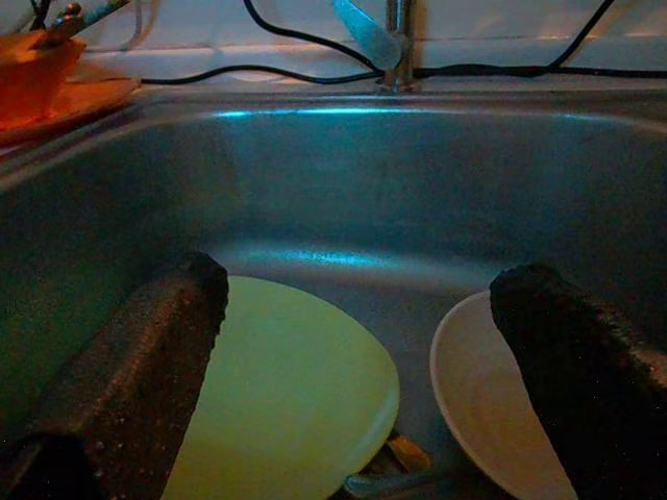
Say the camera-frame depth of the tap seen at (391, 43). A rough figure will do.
34 centimetres

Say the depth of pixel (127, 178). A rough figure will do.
35 centimetres

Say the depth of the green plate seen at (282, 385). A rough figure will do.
30 centimetres

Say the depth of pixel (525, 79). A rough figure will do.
38 centimetres

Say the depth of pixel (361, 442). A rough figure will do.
26 centimetres

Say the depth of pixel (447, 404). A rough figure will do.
25 centimetres

